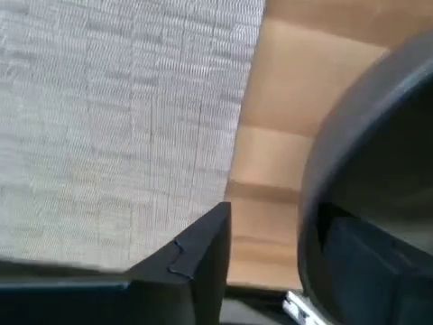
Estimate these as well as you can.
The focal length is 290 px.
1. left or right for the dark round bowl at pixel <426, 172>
Right.
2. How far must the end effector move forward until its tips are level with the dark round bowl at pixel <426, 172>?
~3.6 cm.
